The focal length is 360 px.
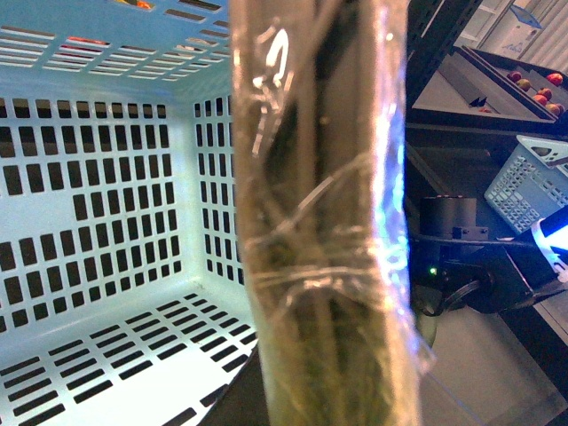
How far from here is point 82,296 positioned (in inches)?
11.87

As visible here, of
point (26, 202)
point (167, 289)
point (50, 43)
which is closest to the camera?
point (50, 43)

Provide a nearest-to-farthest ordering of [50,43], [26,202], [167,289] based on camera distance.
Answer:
[50,43] < [26,202] < [167,289]

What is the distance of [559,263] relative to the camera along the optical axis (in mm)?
304

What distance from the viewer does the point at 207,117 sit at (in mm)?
313

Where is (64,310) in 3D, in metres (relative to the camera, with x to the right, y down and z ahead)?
(-0.183, 0.077, 0.293)

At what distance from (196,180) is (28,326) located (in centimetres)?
18.1

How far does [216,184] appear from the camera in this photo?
1.079 feet

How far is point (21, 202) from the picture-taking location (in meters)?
0.257

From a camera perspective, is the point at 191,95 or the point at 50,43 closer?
the point at 50,43

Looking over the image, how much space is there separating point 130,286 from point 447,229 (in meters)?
0.327

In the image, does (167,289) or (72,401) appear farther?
(167,289)

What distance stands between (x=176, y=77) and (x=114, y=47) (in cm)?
8.2

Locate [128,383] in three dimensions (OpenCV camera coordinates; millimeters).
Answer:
(-110, 118, 249)

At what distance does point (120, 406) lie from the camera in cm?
23.3

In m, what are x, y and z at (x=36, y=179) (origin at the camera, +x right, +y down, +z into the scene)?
(-0.183, -0.028, 0.260)

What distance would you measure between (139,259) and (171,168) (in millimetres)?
91

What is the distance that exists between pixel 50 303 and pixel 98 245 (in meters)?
0.058

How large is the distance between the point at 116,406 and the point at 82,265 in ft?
0.400

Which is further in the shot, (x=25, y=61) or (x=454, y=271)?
(x=454, y=271)

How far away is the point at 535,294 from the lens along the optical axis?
311 millimetres

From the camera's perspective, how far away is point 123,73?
0.831 ft

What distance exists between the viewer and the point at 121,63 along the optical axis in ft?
0.758
